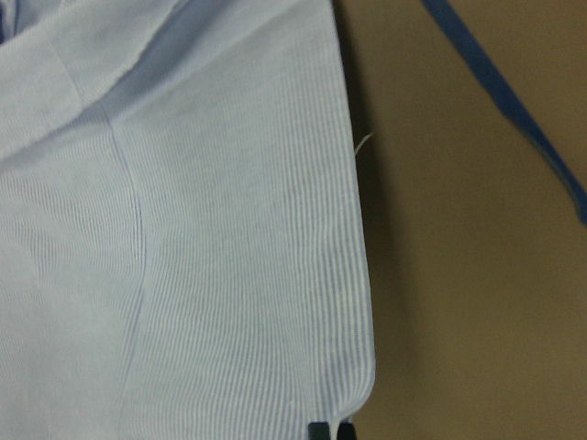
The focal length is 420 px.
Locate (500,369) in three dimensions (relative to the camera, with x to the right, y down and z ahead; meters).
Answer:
(0.111, 0.082, 0.229)

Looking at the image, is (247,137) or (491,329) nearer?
(491,329)

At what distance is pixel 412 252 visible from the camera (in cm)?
23.4

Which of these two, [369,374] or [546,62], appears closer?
[369,374]

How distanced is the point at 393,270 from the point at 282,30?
0.489 ft

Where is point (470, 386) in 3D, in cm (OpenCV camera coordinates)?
(9.8, 9.3, 23.6)

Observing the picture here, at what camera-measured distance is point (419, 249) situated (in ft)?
0.762

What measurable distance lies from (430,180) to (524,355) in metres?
0.105

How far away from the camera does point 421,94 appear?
21.9 cm

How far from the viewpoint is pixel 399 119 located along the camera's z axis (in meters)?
0.225

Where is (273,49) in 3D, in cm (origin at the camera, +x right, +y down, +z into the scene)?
(-1.2, -9.7, 24.3)

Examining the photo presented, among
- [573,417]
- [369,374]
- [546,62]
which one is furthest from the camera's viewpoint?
[573,417]

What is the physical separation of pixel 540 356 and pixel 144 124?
0.270 meters

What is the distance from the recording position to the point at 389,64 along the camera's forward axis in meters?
0.222

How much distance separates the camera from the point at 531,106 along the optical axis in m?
0.204

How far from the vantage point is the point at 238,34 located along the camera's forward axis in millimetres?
247

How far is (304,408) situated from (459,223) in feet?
0.398

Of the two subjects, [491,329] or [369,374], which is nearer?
[369,374]

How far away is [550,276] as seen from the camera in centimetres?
21.4

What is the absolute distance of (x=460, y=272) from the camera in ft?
0.746

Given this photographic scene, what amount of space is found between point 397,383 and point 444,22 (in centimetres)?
19.9

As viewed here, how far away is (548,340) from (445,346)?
0.167 ft

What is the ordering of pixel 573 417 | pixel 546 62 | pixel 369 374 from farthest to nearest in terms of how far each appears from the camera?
pixel 573 417
pixel 546 62
pixel 369 374
